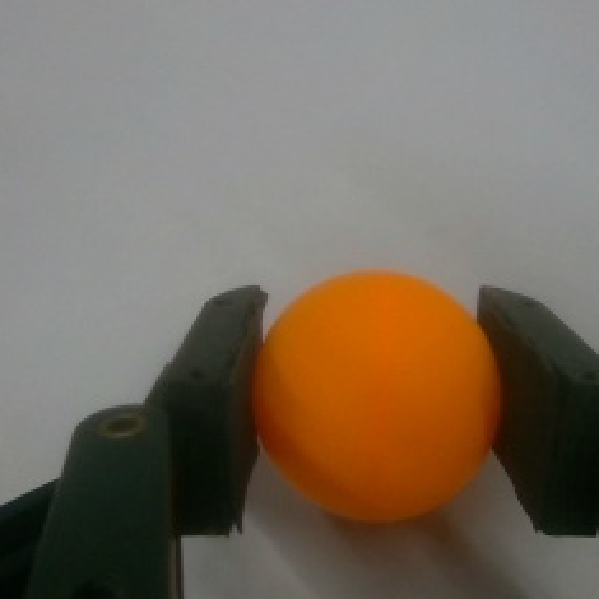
1. Along the viewing direction, how far away is the orange ball at <375, 378>? Report lengths in centimetres. Answer in JSON.
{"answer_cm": 7.6}
2. Give me the width of the orange ball at <375, 378>, please. Report lengths in centimetres. Answer in JSON.
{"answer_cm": 3.7}
